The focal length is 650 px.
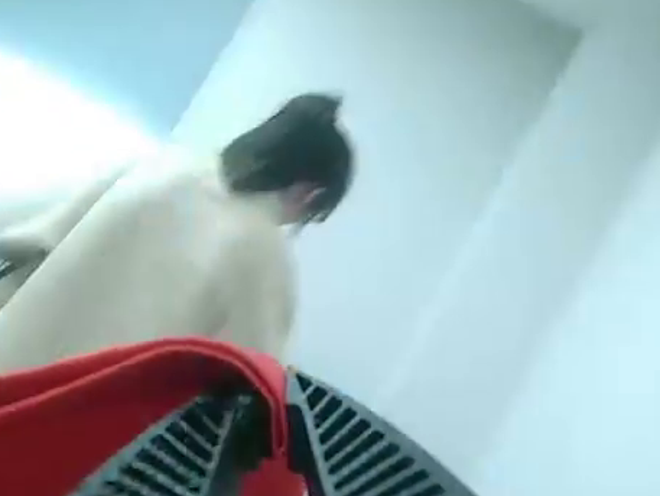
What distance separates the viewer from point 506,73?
2.758 meters

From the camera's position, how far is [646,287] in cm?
189.1

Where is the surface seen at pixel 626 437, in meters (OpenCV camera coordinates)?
(0.709, 0.454, 1.586)

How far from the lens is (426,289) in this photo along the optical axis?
2565 millimetres

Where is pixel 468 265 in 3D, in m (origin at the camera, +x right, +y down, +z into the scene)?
(0.489, 0.062, 2.324)

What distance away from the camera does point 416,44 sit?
2771 mm

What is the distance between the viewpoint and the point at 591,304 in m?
2.119

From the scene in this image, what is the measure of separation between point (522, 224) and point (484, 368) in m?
0.527

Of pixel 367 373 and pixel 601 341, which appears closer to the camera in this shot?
pixel 601 341

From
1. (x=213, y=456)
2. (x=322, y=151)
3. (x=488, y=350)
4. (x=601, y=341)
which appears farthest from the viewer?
(x=488, y=350)

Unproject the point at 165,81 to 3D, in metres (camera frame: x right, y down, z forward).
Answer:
(-0.686, -0.691, 2.743)

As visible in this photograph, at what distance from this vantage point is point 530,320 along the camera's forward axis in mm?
2261

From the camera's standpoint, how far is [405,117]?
270.8 cm

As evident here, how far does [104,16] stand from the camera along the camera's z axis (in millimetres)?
2771

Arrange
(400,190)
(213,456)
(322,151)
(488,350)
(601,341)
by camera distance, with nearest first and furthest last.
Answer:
(213,456), (322,151), (601,341), (488,350), (400,190)

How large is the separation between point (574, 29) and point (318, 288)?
5.019 ft

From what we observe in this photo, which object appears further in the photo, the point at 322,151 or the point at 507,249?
the point at 507,249

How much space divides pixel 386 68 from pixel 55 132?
4.562 ft

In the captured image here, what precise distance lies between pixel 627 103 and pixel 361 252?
1.112 m

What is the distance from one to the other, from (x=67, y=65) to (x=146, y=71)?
1.078 ft

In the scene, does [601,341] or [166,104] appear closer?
[601,341]

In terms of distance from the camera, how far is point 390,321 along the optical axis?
2536mm

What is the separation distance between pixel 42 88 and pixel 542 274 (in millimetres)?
2111
